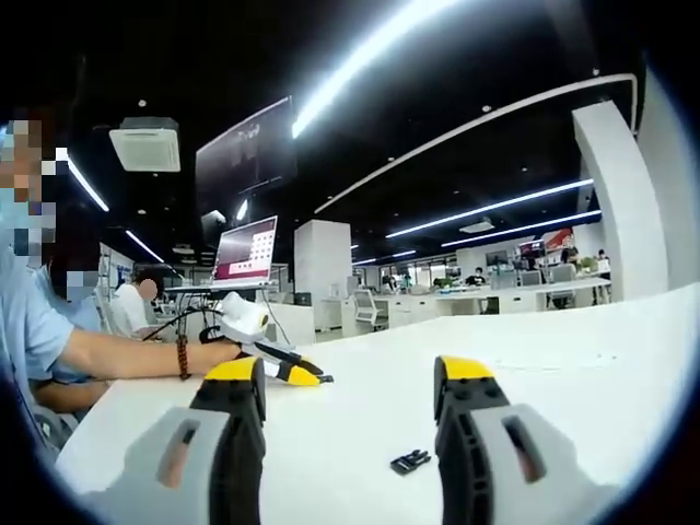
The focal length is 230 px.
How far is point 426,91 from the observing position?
1.86m

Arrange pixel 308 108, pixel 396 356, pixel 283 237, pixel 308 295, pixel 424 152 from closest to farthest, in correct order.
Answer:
pixel 396 356 < pixel 308 108 < pixel 424 152 < pixel 308 295 < pixel 283 237

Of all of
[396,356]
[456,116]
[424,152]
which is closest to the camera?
[396,356]

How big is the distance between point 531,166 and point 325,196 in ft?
13.04

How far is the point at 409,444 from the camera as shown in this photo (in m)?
0.16

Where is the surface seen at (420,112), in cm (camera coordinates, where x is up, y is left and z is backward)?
(173.8, -82.9, -219.4)

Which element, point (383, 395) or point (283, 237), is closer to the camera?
point (383, 395)

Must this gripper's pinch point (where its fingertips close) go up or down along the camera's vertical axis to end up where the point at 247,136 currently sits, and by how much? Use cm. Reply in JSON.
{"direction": "up", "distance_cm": 56.6}

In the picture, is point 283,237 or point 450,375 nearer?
point 450,375

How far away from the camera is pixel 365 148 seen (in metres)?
2.95

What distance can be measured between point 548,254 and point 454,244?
2.44 metres

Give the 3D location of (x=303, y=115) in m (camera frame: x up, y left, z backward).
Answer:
(1.479, 0.463, -1.974)

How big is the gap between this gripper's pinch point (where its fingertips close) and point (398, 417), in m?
0.16

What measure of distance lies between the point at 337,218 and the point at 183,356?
5222mm

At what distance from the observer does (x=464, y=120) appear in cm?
222.4

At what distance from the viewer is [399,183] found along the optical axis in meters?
3.90

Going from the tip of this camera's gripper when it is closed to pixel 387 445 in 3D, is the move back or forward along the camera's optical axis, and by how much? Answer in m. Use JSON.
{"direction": "forward", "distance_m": 0.036}

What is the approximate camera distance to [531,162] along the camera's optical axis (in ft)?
9.14

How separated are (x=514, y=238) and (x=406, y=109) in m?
4.35

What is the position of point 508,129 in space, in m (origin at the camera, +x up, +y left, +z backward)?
(1.797, -2.163, -2.211)

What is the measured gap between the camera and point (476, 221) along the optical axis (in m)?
4.94

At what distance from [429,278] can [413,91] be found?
13.076 feet

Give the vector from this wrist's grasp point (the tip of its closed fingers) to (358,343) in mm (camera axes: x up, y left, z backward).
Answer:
(-179, -14, -499)

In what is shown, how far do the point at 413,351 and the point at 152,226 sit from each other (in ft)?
21.35

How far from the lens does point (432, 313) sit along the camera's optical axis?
2.72 m

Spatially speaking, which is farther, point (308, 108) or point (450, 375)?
point (308, 108)

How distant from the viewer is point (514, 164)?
296.1cm
